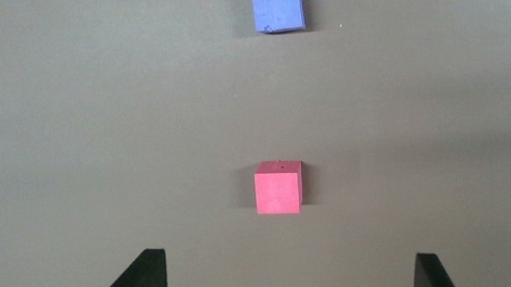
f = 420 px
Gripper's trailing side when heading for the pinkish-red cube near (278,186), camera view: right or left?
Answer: right
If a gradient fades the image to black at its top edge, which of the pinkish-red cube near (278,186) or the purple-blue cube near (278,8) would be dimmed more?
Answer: the purple-blue cube
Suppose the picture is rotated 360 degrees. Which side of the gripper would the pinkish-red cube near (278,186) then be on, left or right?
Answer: left
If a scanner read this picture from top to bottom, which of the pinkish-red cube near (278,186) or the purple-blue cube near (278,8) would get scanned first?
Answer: the purple-blue cube
